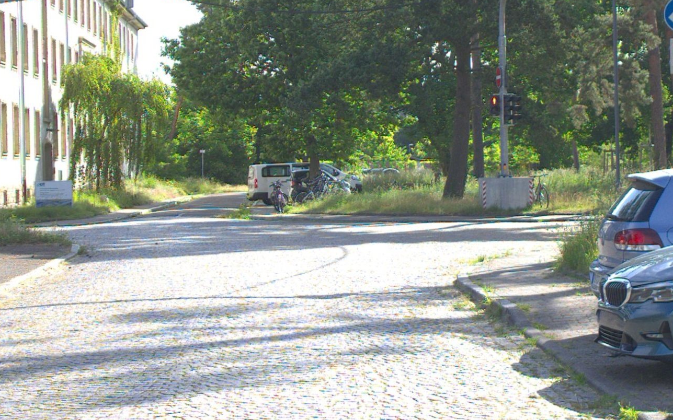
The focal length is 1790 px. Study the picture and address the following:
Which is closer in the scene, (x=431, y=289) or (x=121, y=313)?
(x=121, y=313)

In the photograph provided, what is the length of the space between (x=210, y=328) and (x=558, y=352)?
366 cm

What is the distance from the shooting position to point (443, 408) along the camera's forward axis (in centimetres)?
1131

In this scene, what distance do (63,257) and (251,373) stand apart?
1831 cm

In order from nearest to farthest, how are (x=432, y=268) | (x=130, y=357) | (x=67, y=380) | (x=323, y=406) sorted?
1. (x=323, y=406)
2. (x=67, y=380)
3. (x=130, y=357)
4. (x=432, y=268)

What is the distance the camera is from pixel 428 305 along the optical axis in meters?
19.7

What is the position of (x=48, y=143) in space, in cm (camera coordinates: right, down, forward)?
(-1212, -276, 7530)

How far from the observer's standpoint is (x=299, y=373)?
43.2 feet

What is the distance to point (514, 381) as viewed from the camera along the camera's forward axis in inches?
518

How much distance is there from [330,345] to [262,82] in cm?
5630

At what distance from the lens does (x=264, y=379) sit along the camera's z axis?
1279 centimetres

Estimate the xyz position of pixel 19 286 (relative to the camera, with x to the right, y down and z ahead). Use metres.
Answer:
(-4.46, 1.06, 25.08)

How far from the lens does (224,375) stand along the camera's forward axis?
513 inches

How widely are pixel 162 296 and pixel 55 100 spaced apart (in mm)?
57364

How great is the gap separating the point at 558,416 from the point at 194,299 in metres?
9.69

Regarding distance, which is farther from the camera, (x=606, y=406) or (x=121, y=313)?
(x=121, y=313)

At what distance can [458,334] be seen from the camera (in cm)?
1647

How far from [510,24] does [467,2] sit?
2819 millimetres

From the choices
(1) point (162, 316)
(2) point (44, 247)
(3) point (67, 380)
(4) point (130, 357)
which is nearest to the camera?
(3) point (67, 380)

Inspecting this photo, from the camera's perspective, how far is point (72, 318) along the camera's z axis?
18.4m

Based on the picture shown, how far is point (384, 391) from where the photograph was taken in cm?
1225

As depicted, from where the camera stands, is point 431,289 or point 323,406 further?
point 431,289

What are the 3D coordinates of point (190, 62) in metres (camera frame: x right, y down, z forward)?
(-5.79, -5.77, 70.63)
